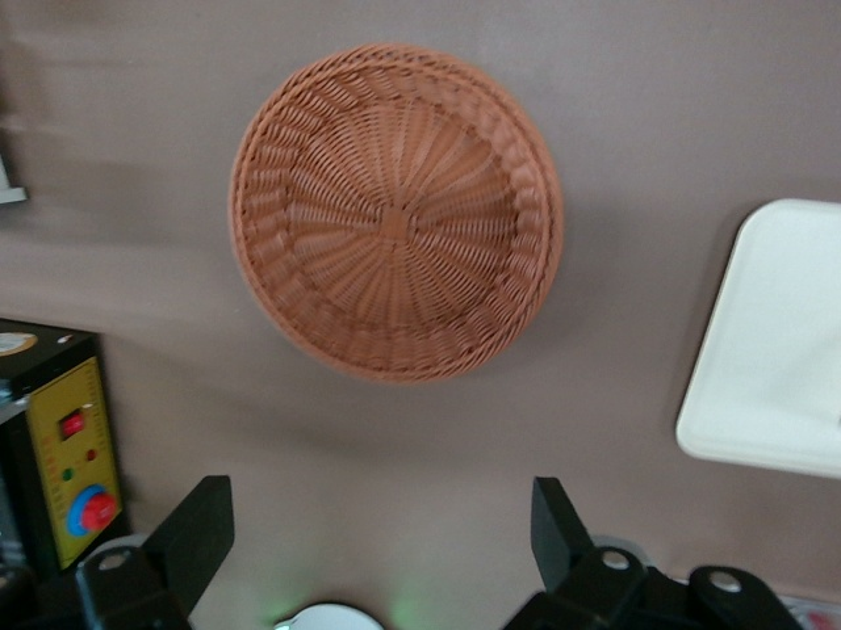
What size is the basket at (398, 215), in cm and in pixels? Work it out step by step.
Physical size ≈ 28.8 cm
Opposite edges: (396, 45), (396, 381)
Size in pixels = 381 − 45 = 336 px
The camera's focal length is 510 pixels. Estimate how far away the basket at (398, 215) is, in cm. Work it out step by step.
Depth = focal length × physical size / size in pixels = 510 × 28.8 / 336 = 43.7 cm
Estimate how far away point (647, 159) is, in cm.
44.2
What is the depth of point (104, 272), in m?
0.56
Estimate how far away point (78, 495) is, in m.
0.58
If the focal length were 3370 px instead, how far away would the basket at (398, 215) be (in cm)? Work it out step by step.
Depth = focal length × physical size / size in pixels = 3370 × 28.8 / 336 = 288.9 cm
